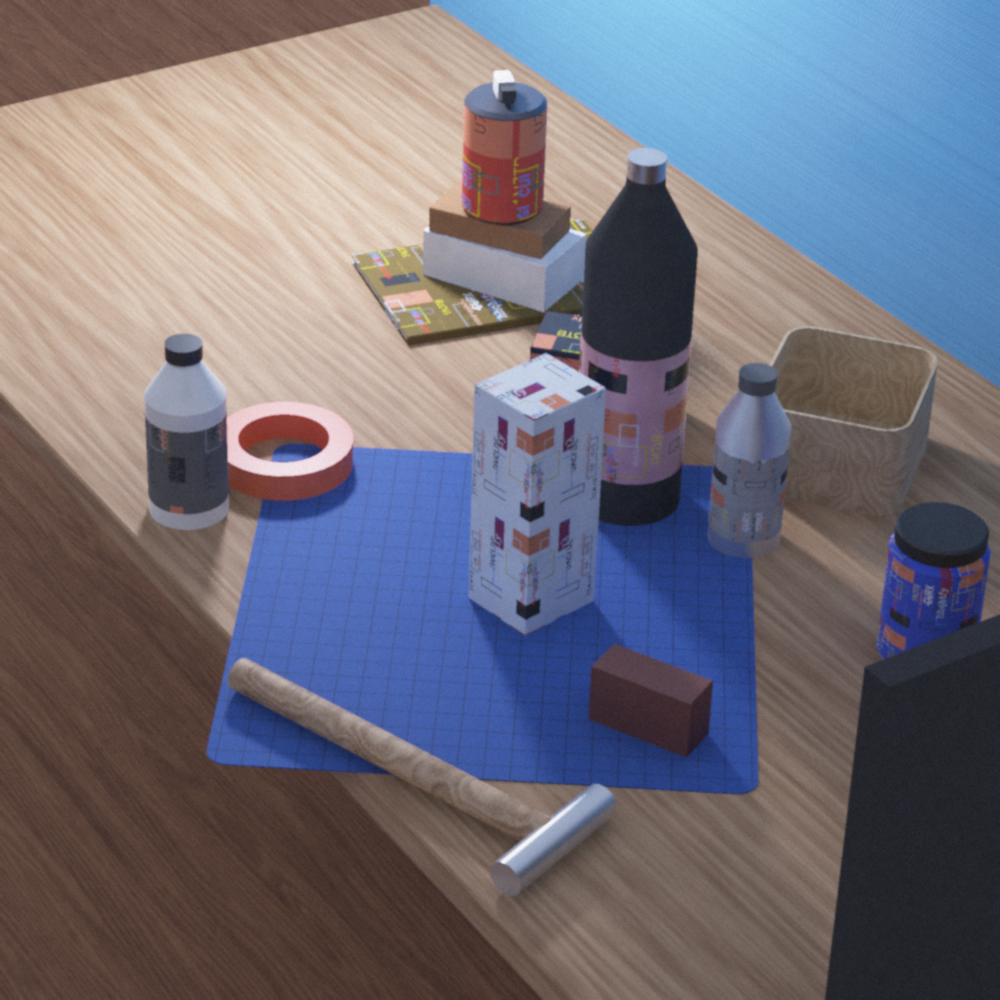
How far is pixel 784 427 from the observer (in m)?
2.323

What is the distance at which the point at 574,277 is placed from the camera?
8.893 ft

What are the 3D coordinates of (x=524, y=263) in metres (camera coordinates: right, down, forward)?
(0.022, -0.212, 2.660)

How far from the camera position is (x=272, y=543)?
237.0 cm

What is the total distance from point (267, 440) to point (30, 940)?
654 mm

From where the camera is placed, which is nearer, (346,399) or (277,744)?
(277,744)

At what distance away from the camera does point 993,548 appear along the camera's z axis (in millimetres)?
2395

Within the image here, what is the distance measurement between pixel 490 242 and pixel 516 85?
14.2cm

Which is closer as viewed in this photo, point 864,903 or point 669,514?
point 864,903

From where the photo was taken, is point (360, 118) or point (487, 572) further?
point (360, 118)

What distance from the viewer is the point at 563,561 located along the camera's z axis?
2.266 metres

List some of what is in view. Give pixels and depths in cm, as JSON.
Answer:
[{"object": "box", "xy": [535, 492], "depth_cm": 220.5}]

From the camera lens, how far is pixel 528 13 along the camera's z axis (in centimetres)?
309.8

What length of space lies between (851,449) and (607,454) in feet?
0.658

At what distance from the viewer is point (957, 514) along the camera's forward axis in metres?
2.220

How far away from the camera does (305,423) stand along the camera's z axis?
2.489m

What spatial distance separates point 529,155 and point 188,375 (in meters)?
0.453

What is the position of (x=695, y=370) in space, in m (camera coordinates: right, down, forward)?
(0.172, -0.114, 2.616)
